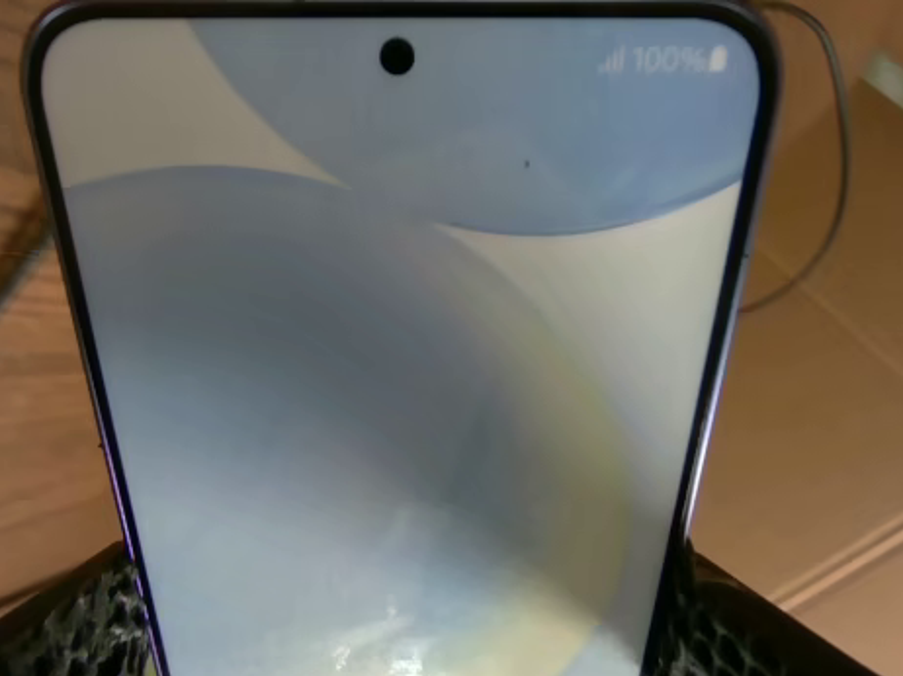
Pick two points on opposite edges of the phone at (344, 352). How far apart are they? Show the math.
True span: about 7.4 cm
Edge pixels: (83, 352), (724, 352)
Span in the image = 724 - 83 = 641 px
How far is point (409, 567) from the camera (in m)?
0.085
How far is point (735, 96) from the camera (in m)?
0.061
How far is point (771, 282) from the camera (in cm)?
82.2
